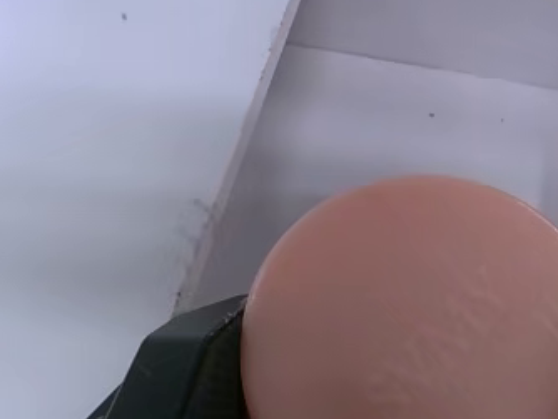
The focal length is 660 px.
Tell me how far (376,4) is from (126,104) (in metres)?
0.077

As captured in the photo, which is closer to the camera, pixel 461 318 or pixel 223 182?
pixel 461 318

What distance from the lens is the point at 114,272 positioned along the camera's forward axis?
0.351 ft

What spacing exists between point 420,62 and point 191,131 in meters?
0.087

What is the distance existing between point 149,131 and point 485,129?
92mm

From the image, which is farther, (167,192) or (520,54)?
(520,54)

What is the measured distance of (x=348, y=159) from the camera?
172 mm

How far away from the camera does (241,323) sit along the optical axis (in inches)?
3.76

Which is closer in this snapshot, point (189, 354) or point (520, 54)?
point (189, 354)

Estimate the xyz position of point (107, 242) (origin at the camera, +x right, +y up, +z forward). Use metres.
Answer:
(-0.027, -0.006, 0.111)

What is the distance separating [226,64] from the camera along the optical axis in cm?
13.0

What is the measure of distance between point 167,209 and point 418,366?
0.050 m

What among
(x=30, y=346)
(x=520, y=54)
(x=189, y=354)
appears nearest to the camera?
(x=189, y=354)

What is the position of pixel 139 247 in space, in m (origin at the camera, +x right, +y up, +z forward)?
(-0.022, -0.006, 0.109)

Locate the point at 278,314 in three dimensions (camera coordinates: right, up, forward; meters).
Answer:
(0.000, -0.015, 0.092)

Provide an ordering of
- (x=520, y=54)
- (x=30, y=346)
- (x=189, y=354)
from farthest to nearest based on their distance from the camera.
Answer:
(x=520, y=54) → (x=30, y=346) → (x=189, y=354)

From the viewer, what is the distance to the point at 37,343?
0.103 metres

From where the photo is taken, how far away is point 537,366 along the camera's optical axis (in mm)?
85

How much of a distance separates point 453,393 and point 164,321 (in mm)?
43

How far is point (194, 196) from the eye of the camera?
0.112 metres

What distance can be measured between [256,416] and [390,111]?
0.364 ft

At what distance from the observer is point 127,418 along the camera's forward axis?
0.071 m

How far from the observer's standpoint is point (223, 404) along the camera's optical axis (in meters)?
0.086
